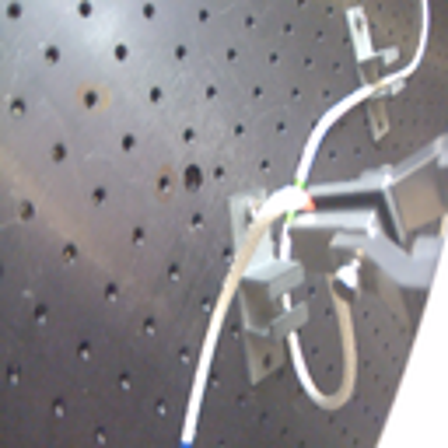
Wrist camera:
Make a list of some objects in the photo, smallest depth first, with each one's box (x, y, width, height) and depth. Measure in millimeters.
- metal bracket: [231, 189, 77, 196]; 195 mm
- metal bracket: [346, 7, 60, 133]; 284 mm

